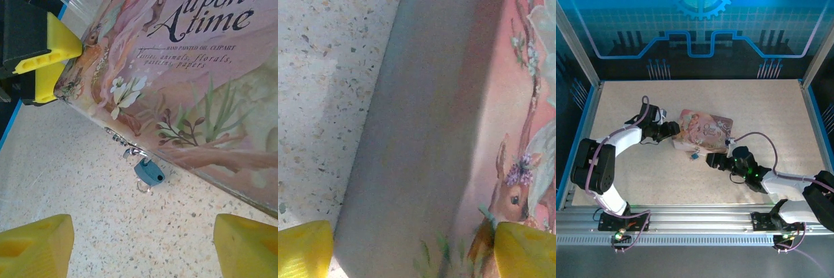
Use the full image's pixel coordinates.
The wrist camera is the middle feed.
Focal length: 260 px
[request] The point at 347,248 and the tin at 422,132: which of them is farther from the lens?
[reply] the point at 347,248
[request] How far does the camera sit from the point at 387,59?
[reply] 15.0 centimeters
[request] From the camera, how far is the point at 315,161?
[reply] 13.7 centimeters
[request] how far the tin at 422,132 from the point at 347,248
[reply] 7.3 centimeters
[request] how far the point at 315,161 from the point at 338,181
[reply] 1.8 centimeters
[request] what is distance of the point at 426,157 to the camera
[reply] 9.9 centimeters
[request] In this picture, how far from the camera is the point at 338,181?
[reply] 14.6 centimeters
